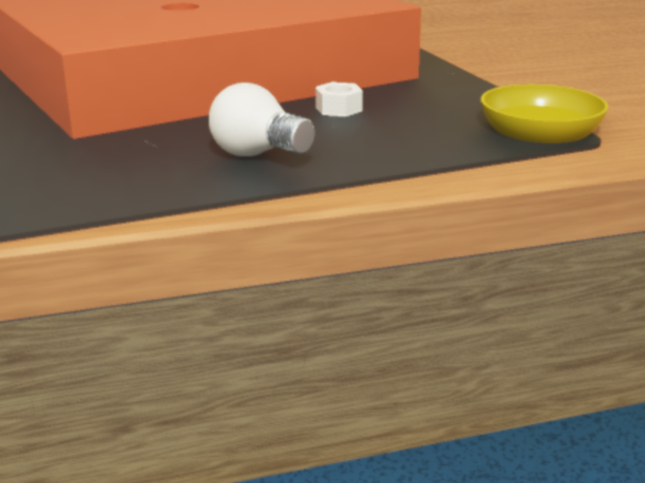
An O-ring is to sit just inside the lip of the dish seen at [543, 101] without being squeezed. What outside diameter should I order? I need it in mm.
52 mm
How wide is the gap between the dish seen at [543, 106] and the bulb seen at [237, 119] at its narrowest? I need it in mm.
85 mm
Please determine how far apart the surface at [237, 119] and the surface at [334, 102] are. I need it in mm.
76 mm
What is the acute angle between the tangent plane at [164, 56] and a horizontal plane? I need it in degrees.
90 deg
